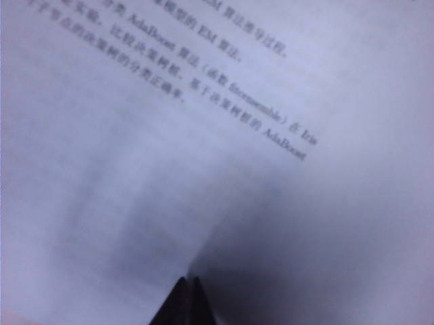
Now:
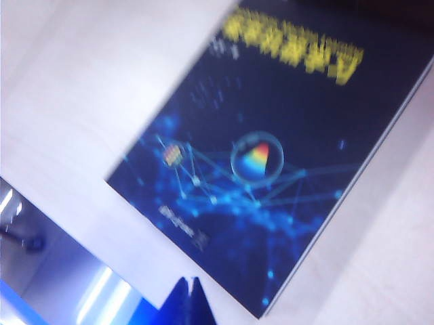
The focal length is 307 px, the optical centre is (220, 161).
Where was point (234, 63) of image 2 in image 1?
out of view
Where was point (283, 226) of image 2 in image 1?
out of view
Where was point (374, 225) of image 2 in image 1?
out of view
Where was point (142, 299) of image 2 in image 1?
out of view
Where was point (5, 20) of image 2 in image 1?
out of view
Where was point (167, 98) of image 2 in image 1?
out of view
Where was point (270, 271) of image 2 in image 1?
out of view
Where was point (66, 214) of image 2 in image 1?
out of view
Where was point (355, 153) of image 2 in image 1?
out of view
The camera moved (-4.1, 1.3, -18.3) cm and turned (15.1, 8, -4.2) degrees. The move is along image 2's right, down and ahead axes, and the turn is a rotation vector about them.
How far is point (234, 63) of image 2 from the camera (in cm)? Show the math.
Same point in image 1: out of view, so can't triangulate
Depth ~ 31.2 cm
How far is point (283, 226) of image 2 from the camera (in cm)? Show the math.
Same point in image 1: out of view, so can't triangulate
Depth ~ 24.8 cm
